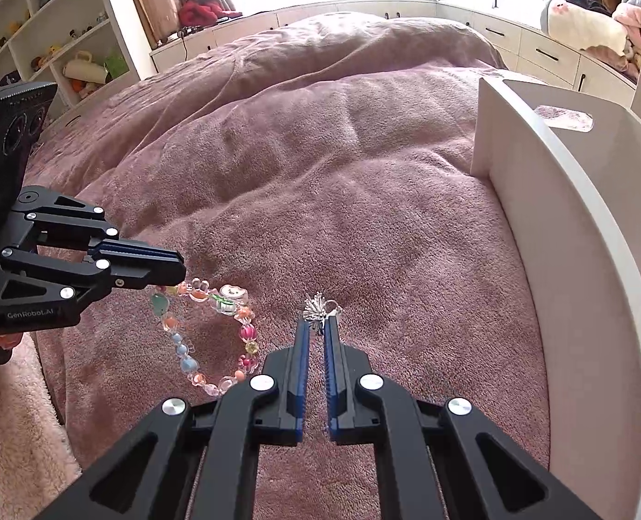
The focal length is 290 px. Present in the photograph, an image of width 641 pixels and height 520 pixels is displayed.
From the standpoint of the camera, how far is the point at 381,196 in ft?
0.709

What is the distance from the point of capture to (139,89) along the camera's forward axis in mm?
706

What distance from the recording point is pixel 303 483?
0.116 metres

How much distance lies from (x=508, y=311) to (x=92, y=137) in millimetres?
892

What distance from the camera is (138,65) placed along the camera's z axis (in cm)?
85.6

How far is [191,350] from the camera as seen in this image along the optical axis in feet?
0.559

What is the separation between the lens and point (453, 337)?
150 millimetres

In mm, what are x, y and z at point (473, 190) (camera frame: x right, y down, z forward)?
(129, -58, 210)

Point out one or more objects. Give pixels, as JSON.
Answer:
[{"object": "small spiky silver earring", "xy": [317, 308]}, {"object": "bracelet", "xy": [206, 331]}, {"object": "white tray", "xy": [595, 243]}]

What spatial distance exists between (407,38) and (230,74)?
0.302 m

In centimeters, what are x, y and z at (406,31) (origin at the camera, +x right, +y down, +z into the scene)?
(15.2, -39.9, 36.1)

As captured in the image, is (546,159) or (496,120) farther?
(496,120)

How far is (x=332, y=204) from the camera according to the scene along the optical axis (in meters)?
0.221

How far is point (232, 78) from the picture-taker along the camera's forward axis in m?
0.344

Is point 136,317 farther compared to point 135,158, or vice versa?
point 135,158

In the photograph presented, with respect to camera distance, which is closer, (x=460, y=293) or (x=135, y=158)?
(x=460, y=293)

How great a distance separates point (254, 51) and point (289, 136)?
0.274 metres

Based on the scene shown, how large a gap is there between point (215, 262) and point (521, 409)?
0.230m
